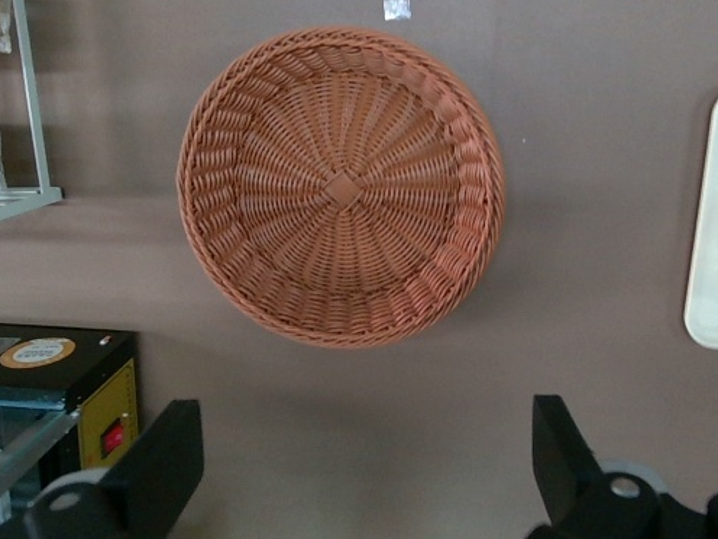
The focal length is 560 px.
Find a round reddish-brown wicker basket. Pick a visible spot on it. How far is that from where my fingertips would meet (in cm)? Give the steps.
Where the fingertips would meet: at (363, 379), depth ≈ 16.3 cm
Round reddish-brown wicker basket: at (340, 180), depth ≈ 54.4 cm
Ahead = object depth - fingertip depth = 54.4 - 16.3 = 38.1 cm
Right of the fingertips ≈ -5.0 cm
Down from the fingertips ≈ -7.1 cm
Distance = √(ahead² + right² + down²) = √(38.1² + (-5.0)² + (-7.1)²) = 39.1 cm
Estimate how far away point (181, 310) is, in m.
0.594
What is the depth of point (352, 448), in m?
0.616
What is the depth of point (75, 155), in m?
0.567
